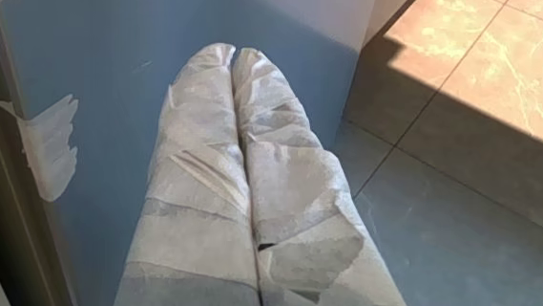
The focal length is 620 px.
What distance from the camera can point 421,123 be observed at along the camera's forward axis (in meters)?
1.360

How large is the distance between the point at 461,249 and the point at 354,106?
1.177 ft

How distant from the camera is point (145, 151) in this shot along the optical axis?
54.2 cm

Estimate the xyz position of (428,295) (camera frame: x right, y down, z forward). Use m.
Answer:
(0.255, 0.236, 1.126)

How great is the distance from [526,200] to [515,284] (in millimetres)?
189

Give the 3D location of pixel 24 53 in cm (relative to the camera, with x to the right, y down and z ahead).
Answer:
(-14.1, -5.7, 33.8)

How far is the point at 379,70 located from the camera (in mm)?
1442

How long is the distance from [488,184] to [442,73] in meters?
0.297

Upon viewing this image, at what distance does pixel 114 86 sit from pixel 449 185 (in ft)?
3.115

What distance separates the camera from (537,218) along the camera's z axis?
4.096 ft

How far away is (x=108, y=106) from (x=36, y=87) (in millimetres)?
88

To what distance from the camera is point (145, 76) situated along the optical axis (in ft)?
1.550

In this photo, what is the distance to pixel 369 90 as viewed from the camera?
1401mm

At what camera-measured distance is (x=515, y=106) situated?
4.669 ft

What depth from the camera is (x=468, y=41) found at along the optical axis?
153.5cm

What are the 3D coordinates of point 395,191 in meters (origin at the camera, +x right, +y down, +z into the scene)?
(0.227, 0.071, 1.248)

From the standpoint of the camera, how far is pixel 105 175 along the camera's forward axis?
50.0cm
